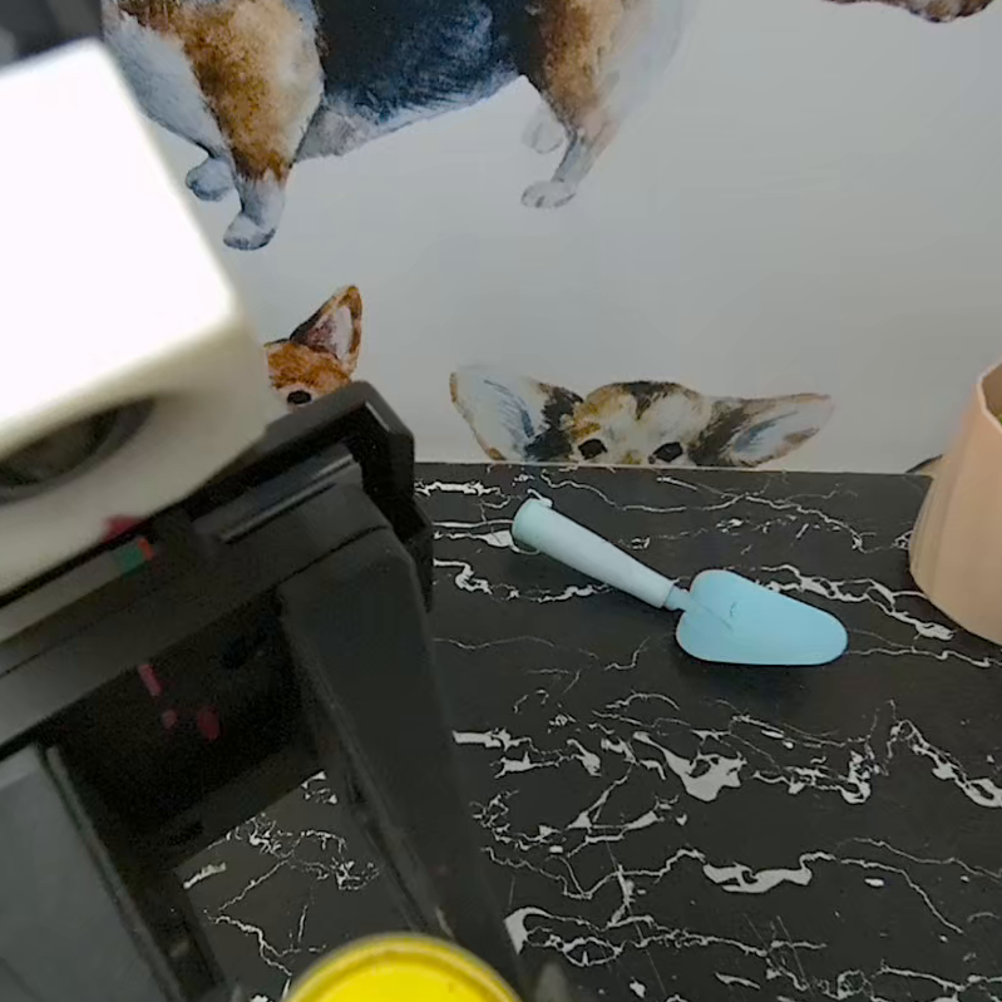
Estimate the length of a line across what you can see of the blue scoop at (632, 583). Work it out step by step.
Physical span ≈ 18.9 cm
Edge pixels: (513, 537), (830, 660)
Span in the image = √((830 - 513)² + (660 - 537)²) = 340 px
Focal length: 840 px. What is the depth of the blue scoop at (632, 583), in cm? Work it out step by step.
Distance from the camera = focal length · physical span / span in the image = 840 · 18.9 / 340 = 46.7 cm
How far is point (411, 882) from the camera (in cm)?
11.2
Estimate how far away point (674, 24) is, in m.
0.46
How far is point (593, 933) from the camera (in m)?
0.38
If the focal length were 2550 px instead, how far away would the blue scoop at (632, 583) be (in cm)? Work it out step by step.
Distance from the camera = focal length · physical span / span in the image = 2550 · 18.9 / 340 = 141.8 cm
